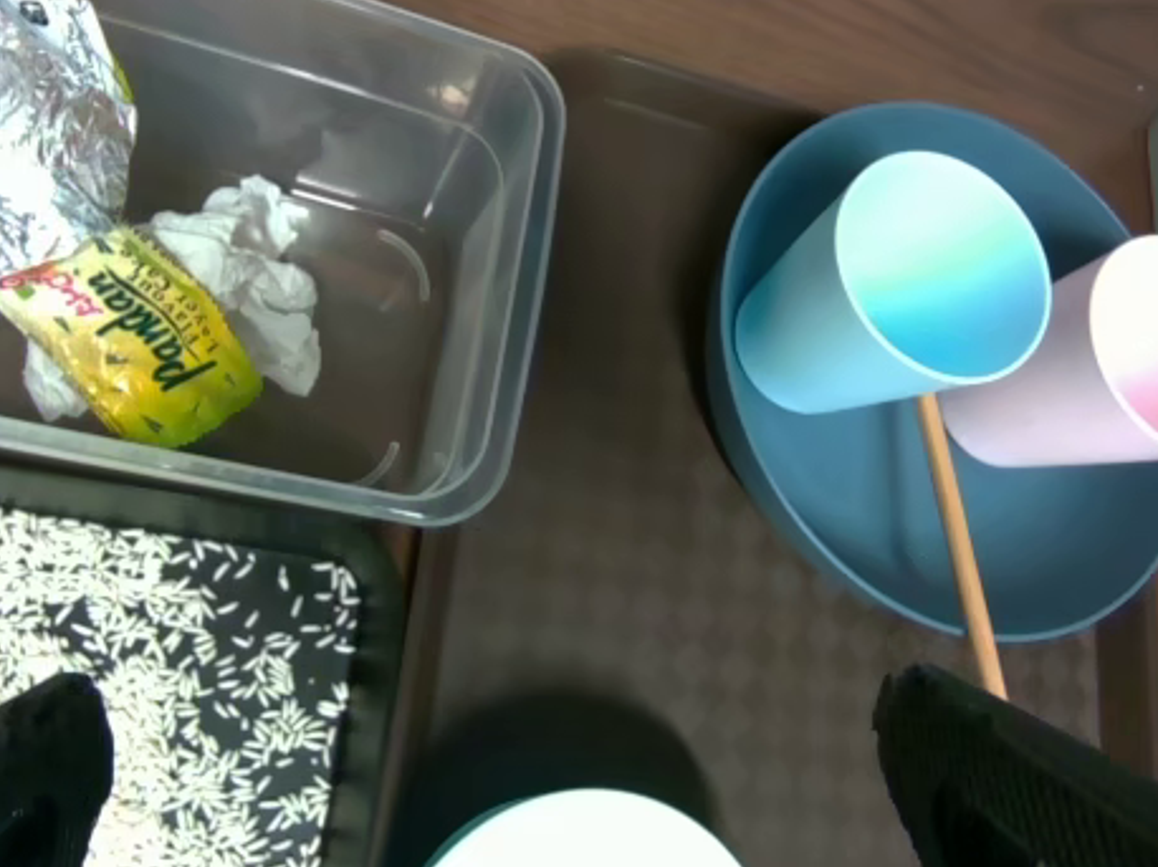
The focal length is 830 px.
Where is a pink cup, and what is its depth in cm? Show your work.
Position in the image: (1149, 380)
Edges: (1103, 256), (1114, 460)
Size in pixels = sqrt((1114 - 1103)^2 + (460 - 256)^2) = 204 px
True size: about 6.8 cm
Depth = focal length * true size / size in pixels = 830 * 6.8 / 204 = 27.7 cm
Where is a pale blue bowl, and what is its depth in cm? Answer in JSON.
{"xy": [1075, 524], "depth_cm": 31.7}
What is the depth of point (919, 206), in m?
0.274
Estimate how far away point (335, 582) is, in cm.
27.1
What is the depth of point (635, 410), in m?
0.310
